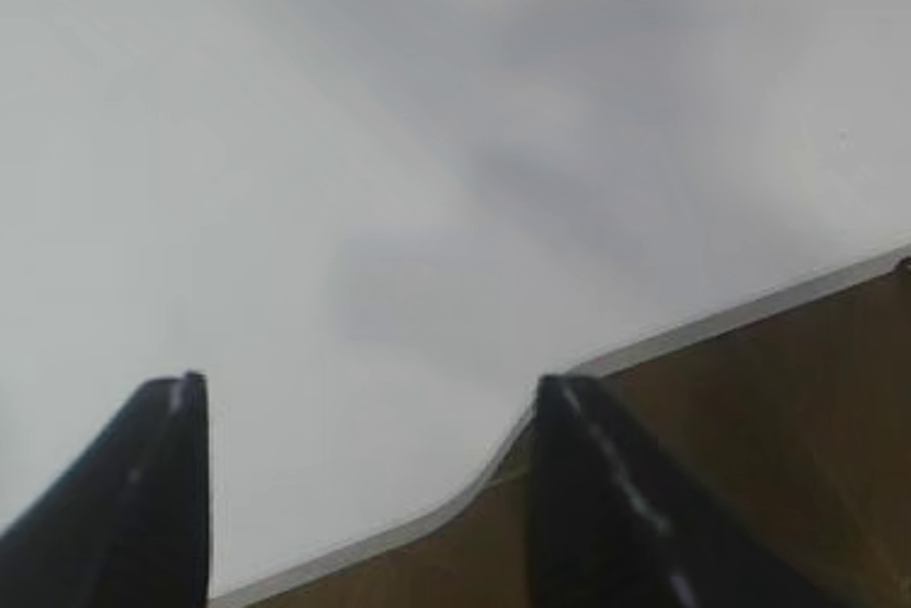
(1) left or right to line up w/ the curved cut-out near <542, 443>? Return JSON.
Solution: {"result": "right"}
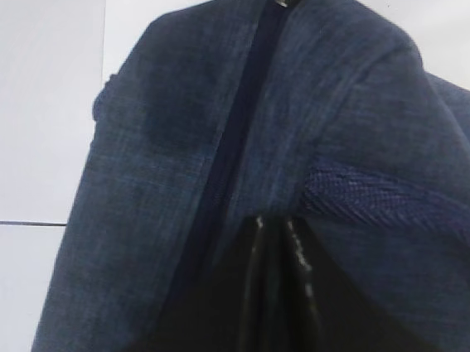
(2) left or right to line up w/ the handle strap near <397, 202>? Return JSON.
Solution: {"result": "right"}
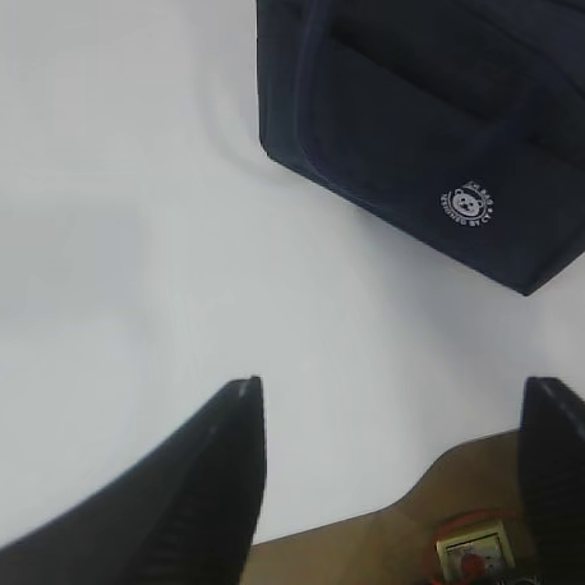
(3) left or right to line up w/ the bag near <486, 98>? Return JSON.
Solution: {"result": "right"}
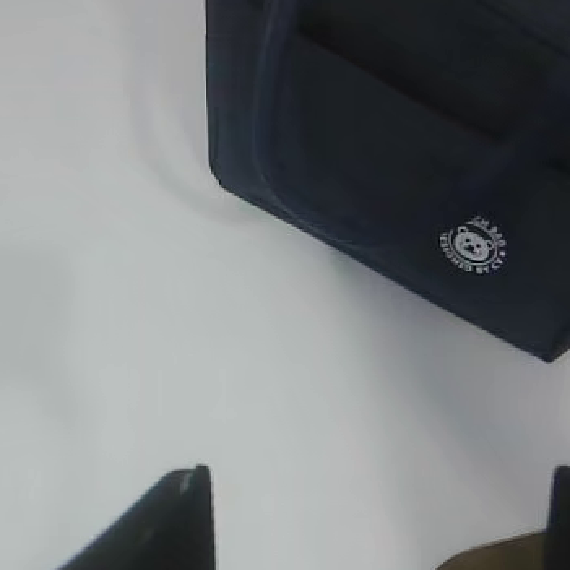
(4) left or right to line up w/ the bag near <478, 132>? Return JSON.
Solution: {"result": "right"}
